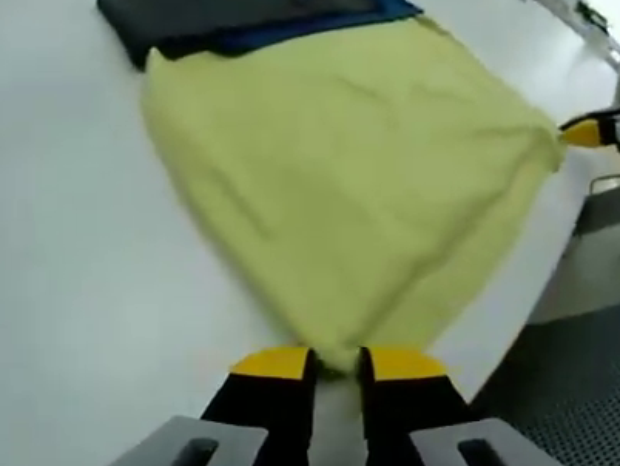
How far away does point <451, 133> sit from the point where this was shot? In cm, please. Roughly is fine. About 21 cm.
Determine whether point <91, 213> is positioned at a distance of less than 31 cm from the camera. (Y/N) Y.
How far is point <378, 77> from where the picture was taken? In cm, please. Roughly is fine. About 23 cm.
I want the one farther from the camera, point <97, 261> or point <71, 124>. Point <71, 124>.
How much distance separates the camera from point <284, 258>? In cm, please. Roughly is fine. About 14 cm.
How far away does point <196, 327> sit from the point where this was shot? In cm, please. Roughly is fine. About 12 cm.
